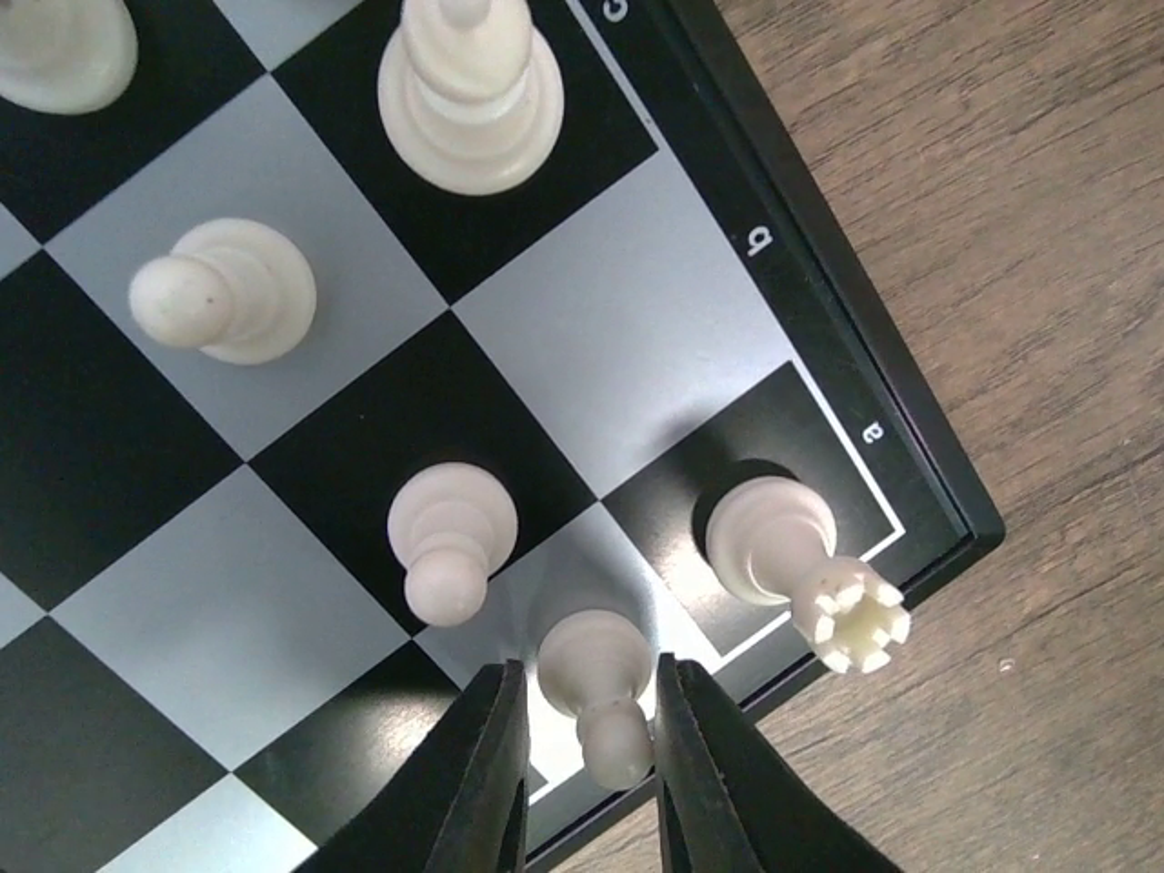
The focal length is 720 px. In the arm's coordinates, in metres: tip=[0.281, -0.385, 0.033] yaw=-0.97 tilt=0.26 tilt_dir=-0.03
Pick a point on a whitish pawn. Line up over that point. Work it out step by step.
Whitish pawn: pixel (595, 662)
Going straight down, the gripper lands at: (593, 702)
Gap right in the image ≈ 0.000 m
Gap up in the image ≈ 0.007 m
Image right, in the arm's axes = (cos(yaw), sin(yaw)) = (cos(-0.97), sin(-0.97)) = (0.565, -0.825)
Image up, in the arm's axes = (-sin(yaw), cos(yaw)) = (0.825, 0.565)
Move = gap right × image right + gap up × image up = 0.000 × (0.565, -0.825) + 0.007 × (0.825, 0.565) = (0.006, 0.004) m
Goal = tip + move = (0.281, -0.385) + (0.006, 0.004) = (0.287, -0.381) m
Length of the move = √(0.006² + 0.004²) = 0.007 m
Lined up before moving (within 0.02 m)? 0.007 < 0.02, so yes
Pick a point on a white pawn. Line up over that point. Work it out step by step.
White pawn: pixel (228, 295)
Going straight down, the gripper lands at: (593, 702)
Gap right in the image ≈ -0.035 m
Gap up in the image ≈ 0.055 m
Image right, in the arm's axes = (cos(yaw), sin(yaw)) = (cos(-0.97), sin(-0.97)) = (0.565, -0.825)
Image up, in the arm's axes = (-sin(yaw), cos(yaw)) = (0.825, 0.565)
Move = gap right × image right + gap up × image up = -0.035 × (0.565, -0.825) + 0.055 × (0.825, 0.565) = (0.026, 0.060) m
Goal = tip + move = (0.281, -0.385) + (0.026, 0.060) = (0.307, -0.325) m
Length of the move = √(0.026² + 0.060²) = 0.065 m
Lined up before moving (within 0.02 m)? 0.065 ≥ 0.02, so no
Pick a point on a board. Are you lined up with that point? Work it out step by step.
Board: pixel (632, 331)
Going straight down, the gripper lands at: (593, 702)
Gap right in the image ≈ 0.007 m
Gap up in the image ≈ 0.049 m
Image right, in the arm's axes = (cos(yaw), sin(yaw)) = (cos(-0.97), sin(-0.97)) = (0.565, -0.825)
Image up, in the arm's axes = (-sin(yaw), cos(yaw)) = (0.825, 0.565)
Move = gap right × image right + gap up × image up = 0.007 × (0.565, -0.825) + 0.049 × (0.825, 0.565) = (0.044, 0.022) m
Goal = tip + move = (0.281, -0.385) + (0.044, 0.022) = (0.325, -0.363) m
Length of the move = √(0.044² + 0.022²) = 0.049 m
Lined up (within 0.02 m)? 0.049 ≥ 0.02, so no
